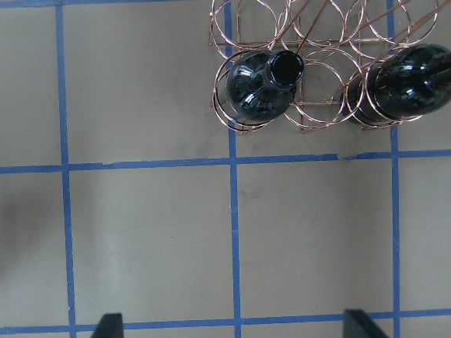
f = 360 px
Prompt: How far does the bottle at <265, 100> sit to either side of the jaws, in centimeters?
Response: 4.6 cm right

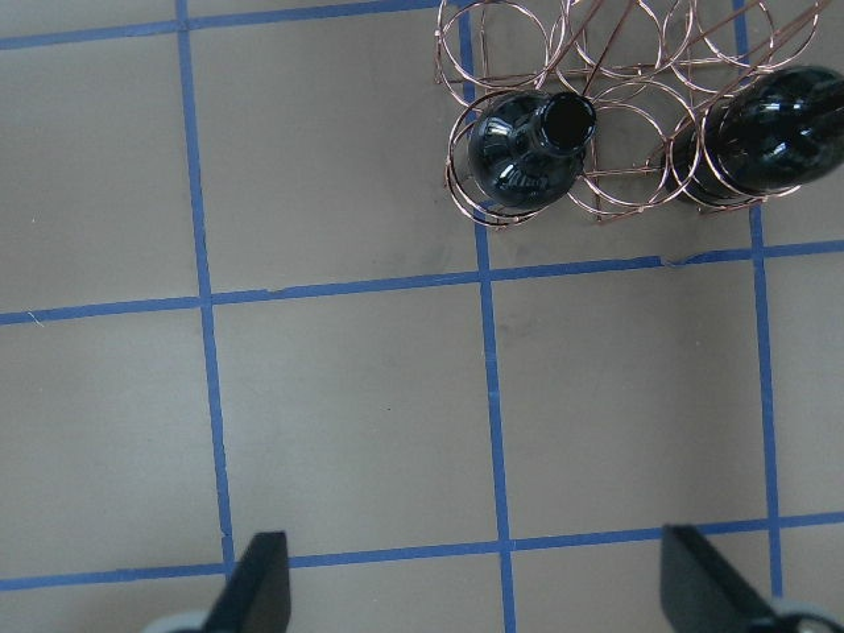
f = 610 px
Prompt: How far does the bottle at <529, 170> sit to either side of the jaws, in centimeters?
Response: 4.7 cm right

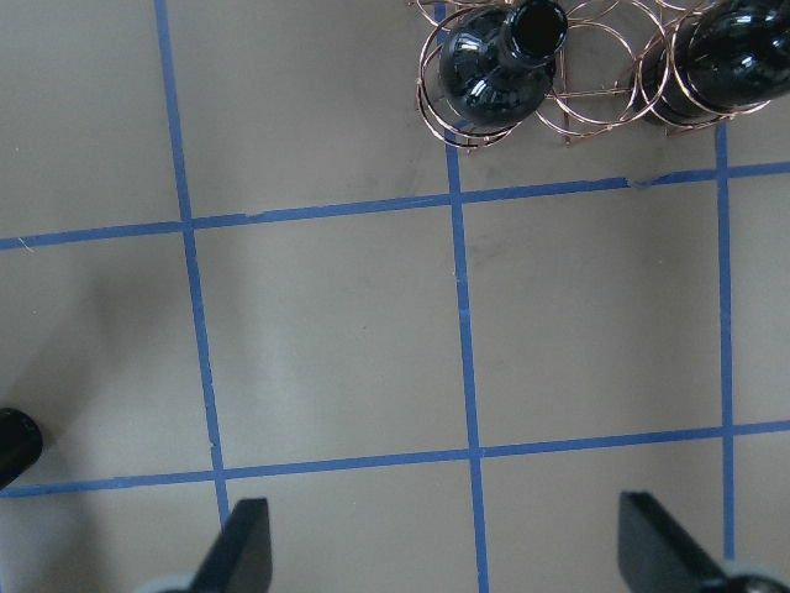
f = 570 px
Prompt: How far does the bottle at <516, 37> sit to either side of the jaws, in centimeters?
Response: 4.1 cm right

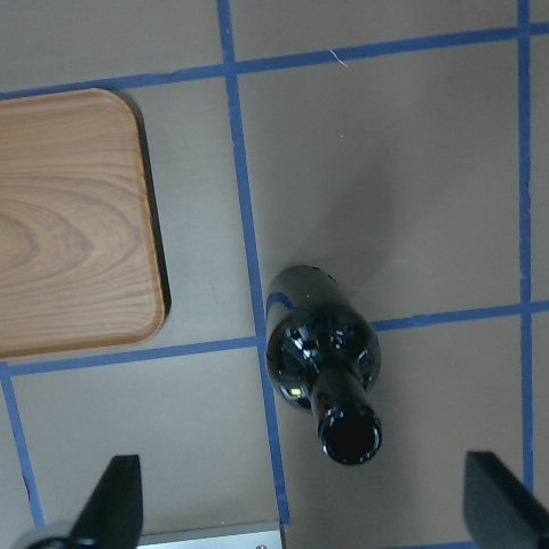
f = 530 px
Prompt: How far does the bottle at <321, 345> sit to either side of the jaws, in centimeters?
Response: 2.3 cm right

